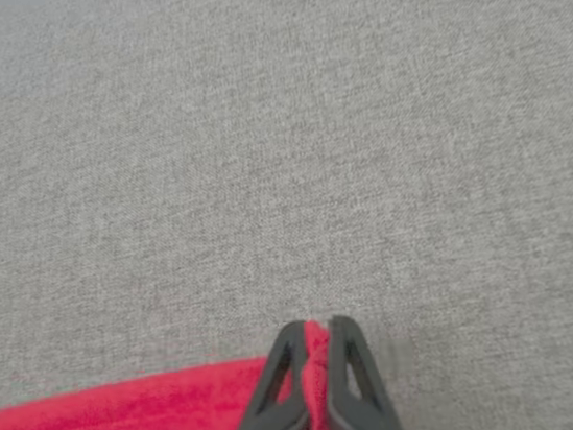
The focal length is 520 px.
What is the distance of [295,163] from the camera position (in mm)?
156

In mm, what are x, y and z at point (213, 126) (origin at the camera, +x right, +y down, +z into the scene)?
(-24, -28, 176)

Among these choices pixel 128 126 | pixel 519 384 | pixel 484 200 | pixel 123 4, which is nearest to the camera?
pixel 519 384

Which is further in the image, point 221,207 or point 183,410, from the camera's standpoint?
point 221,207

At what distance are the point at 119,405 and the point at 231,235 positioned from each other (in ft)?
0.184

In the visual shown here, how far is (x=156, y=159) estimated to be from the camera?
0.584 ft

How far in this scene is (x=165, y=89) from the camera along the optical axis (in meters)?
0.193

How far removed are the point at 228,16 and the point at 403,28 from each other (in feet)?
0.222

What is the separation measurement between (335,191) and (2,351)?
0.119 meters

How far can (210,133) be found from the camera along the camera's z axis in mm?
175

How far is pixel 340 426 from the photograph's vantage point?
0.072 m

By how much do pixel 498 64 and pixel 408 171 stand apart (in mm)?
41

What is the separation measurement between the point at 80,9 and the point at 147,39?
54 millimetres

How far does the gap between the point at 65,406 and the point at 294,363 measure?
87mm

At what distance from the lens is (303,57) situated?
17.6 centimetres

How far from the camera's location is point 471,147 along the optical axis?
5.51 inches

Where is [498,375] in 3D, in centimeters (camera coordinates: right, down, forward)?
(4.9, 3.7, 11.3)

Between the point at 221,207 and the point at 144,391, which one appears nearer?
the point at 144,391

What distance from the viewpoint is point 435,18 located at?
0.540ft

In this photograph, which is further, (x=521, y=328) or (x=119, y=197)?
(x=119, y=197)

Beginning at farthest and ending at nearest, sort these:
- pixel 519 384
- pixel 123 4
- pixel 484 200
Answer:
pixel 123 4, pixel 484 200, pixel 519 384

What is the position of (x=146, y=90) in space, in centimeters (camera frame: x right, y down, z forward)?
(-5.0, -4.4, 19.6)

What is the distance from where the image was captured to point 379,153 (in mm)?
148
